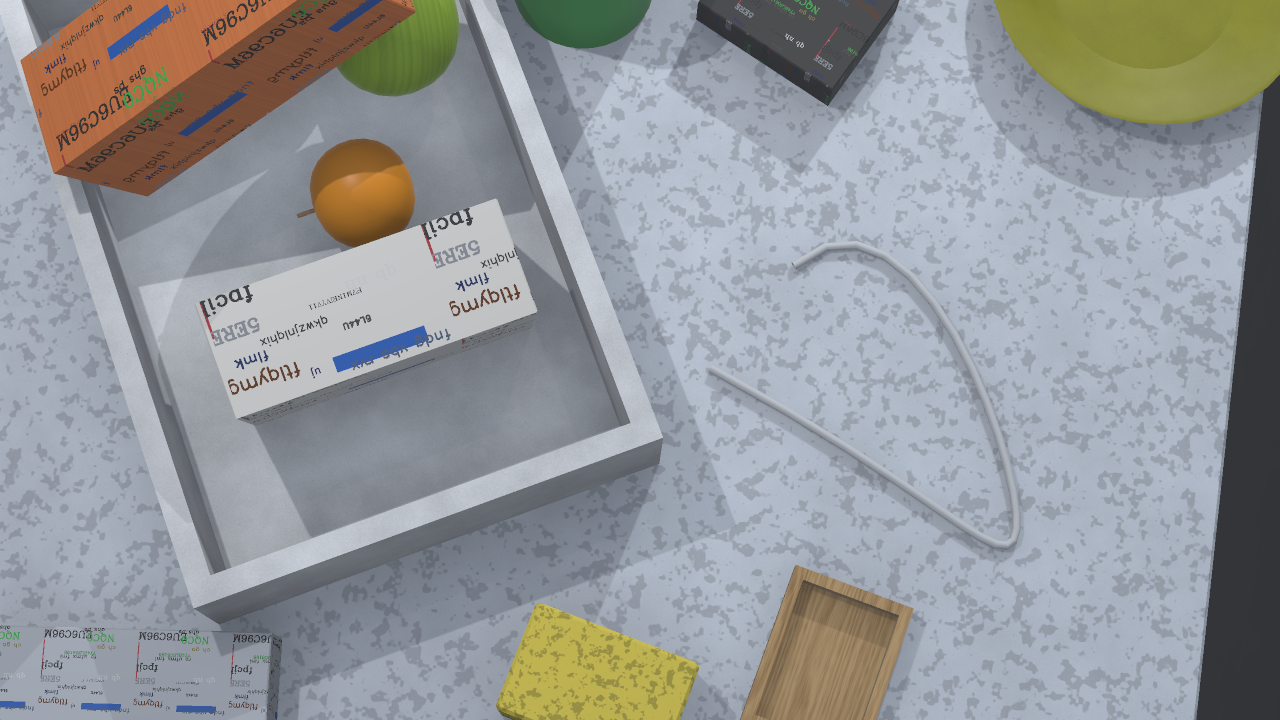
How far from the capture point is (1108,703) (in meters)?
1.16

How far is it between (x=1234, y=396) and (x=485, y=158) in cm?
58.9

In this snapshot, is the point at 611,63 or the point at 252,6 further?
the point at 611,63

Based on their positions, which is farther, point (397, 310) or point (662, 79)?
point (662, 79)

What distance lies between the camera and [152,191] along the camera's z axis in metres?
1.16

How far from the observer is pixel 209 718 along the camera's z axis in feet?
3.65

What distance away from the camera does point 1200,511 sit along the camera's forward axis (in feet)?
3.90

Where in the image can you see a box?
[367,314]

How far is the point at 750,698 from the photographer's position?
1148 millimetres

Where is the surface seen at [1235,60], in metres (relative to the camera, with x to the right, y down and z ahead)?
(0.351, -0.176, 1.241)

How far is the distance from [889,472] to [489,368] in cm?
23.4

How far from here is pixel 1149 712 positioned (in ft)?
3.81

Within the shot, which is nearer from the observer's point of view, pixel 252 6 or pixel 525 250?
pixel 252 6

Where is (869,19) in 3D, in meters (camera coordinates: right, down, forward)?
(0.133, -0.198, 1.226)

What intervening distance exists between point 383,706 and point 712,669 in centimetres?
18.2

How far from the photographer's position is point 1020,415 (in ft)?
3.94

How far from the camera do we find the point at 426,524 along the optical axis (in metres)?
1.11

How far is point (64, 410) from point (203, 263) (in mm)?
114
